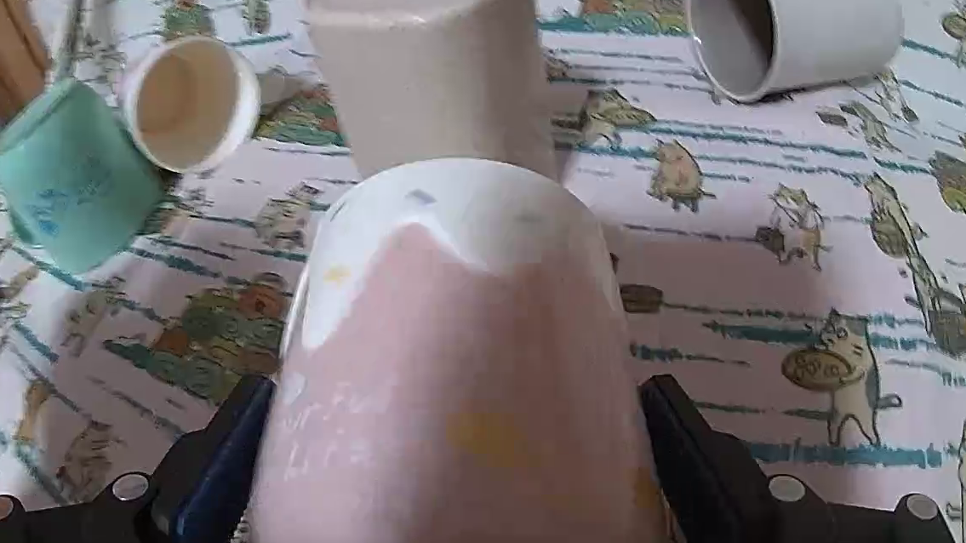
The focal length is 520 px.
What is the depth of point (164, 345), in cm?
20.1
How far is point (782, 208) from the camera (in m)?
0.188
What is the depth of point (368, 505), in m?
0.060
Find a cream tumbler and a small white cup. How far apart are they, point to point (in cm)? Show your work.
Cream tumbler: pixel (428, 42), depth ≈ 13.3 cm
Small white cup: pixel (192, 95), depth ≈ 28.1 cm
Gap in the image plane ≈ 15.9 cm
Depth gap = 28.1 - 13.3 = 14.8 cm
Total distance = √(gap in the image plane² + depth gap²) = √(15.9² + 14.8²) = 21.7 cm
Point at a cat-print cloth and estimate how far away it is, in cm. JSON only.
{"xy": [887, 280], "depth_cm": 15.4}
